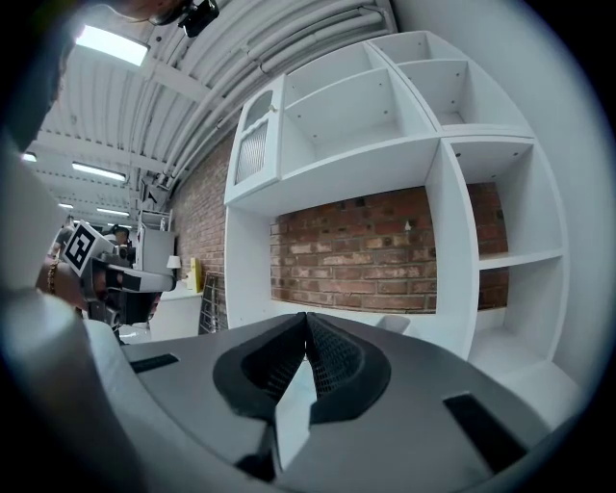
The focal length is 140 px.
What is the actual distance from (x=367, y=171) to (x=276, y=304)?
0.659m

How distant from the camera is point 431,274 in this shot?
1.387ft

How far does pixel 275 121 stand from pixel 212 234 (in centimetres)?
117.5

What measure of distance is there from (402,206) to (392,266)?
23.4 centimetres

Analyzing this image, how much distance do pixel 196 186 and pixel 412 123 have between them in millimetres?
2314

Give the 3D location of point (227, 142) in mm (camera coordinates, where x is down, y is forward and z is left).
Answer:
(-1140, 1310, 896)

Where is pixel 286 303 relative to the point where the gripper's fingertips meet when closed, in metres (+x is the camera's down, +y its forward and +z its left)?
(0.226, 0.530, 0.090)

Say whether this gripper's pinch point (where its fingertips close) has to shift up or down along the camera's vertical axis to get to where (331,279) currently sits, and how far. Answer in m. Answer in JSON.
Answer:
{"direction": "down", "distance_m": 0.106}

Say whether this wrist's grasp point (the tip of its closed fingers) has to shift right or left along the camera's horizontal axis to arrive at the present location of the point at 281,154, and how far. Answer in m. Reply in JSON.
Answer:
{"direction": "left", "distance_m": 0.073}

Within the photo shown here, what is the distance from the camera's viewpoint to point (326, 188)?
1.481 ft

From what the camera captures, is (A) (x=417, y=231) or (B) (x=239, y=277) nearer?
(A) (x=417, y=231)

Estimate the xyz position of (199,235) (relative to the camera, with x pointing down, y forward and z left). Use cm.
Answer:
(-8.9, 138.8, 119.2)

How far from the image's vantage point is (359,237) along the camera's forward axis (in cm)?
57.1

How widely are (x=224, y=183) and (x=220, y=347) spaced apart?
4.867 feet

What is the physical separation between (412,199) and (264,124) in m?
0.645

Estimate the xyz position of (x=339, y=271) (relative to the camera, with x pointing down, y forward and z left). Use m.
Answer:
(0.118, 0.604, -0.136)

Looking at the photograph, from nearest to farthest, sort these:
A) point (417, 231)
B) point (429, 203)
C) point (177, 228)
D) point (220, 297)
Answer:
point (429, 203)
point (417, 231)
point (220, 297)
point (177, 228)

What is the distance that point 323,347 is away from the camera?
7.7 centimetres

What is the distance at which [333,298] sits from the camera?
1.984 ft

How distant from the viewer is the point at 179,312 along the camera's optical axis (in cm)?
87.8

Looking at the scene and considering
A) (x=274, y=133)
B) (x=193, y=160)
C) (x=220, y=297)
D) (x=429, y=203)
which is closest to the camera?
(x=429, y=203)

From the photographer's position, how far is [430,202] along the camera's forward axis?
0.354 m

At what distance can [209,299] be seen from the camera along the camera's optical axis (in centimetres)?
102.5

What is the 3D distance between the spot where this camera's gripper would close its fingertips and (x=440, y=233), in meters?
0.421

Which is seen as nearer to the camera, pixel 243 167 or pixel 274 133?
pixel 274 133

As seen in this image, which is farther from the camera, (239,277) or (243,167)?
(239,277)

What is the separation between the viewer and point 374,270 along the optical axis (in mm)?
531
